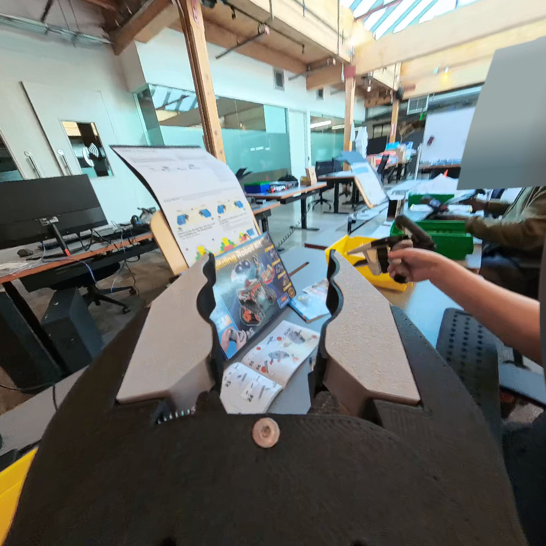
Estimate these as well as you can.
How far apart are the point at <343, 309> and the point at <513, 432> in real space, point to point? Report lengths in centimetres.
49.5 cm
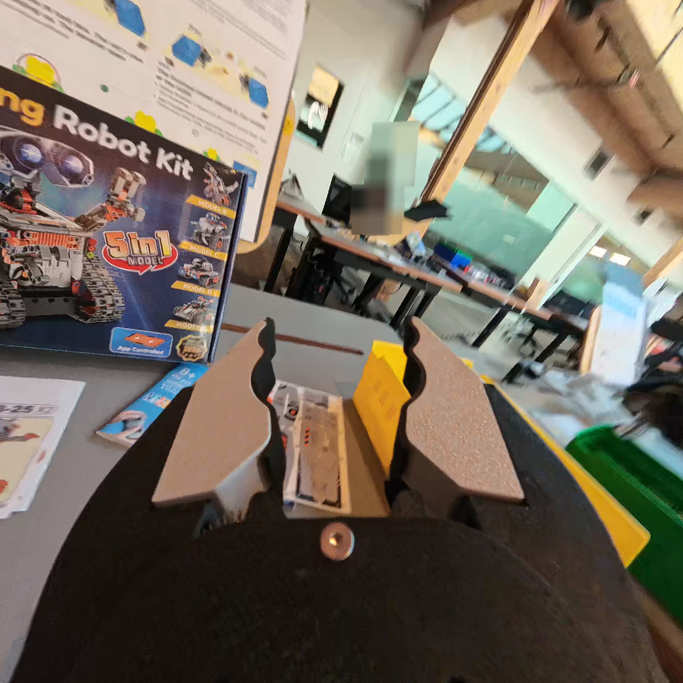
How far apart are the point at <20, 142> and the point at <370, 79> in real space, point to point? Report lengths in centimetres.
479.4 cm
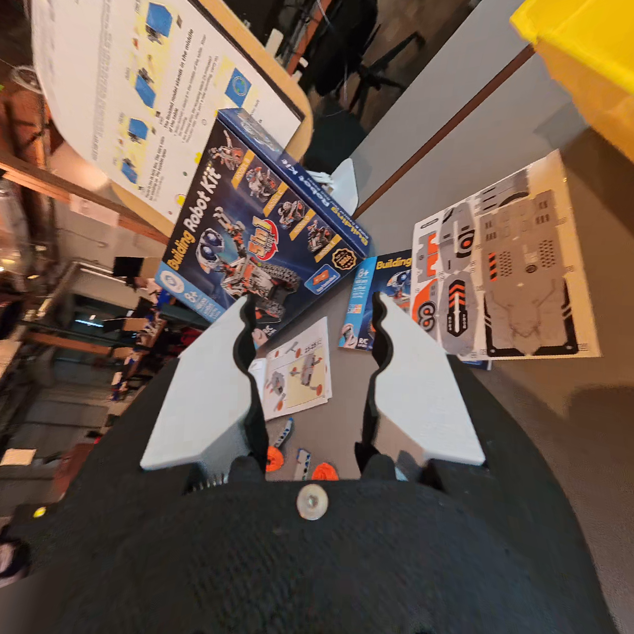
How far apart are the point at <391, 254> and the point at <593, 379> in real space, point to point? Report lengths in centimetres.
21.6 cm
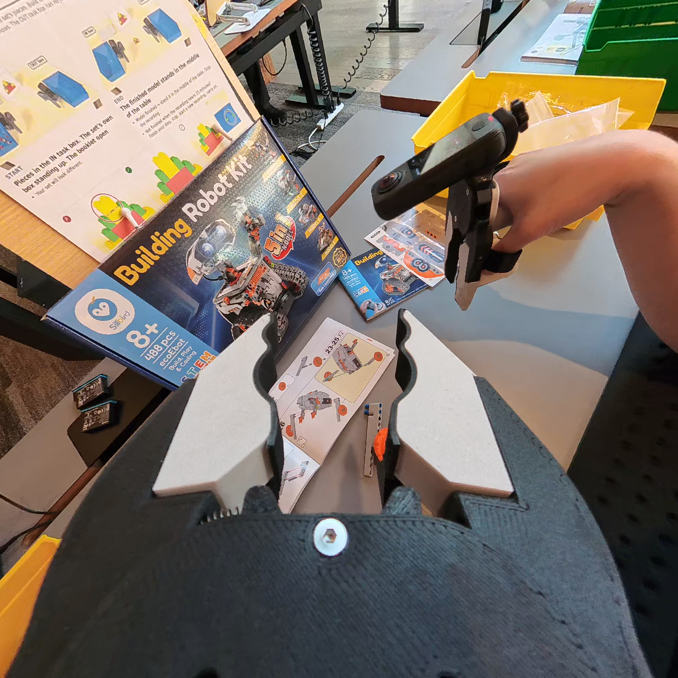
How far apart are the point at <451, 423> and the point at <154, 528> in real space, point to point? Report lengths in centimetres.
7.0 cm
